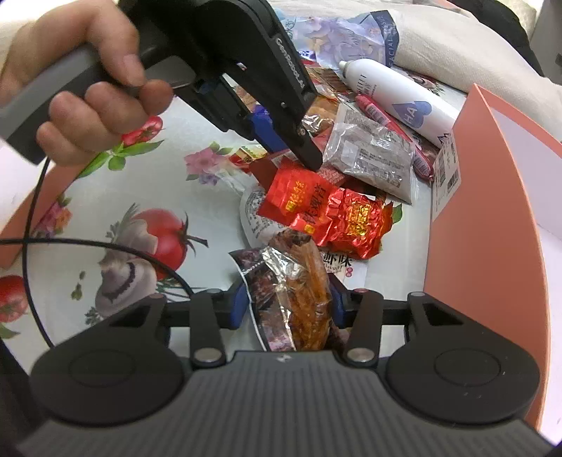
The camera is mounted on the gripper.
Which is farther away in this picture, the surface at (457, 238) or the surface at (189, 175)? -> The surface at (189, 175)
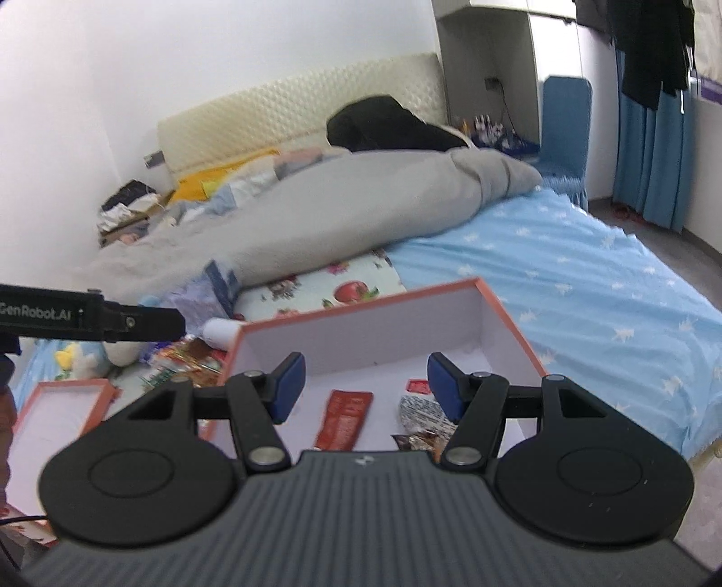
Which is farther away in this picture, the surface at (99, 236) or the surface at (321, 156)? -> The surface at (99, 236)
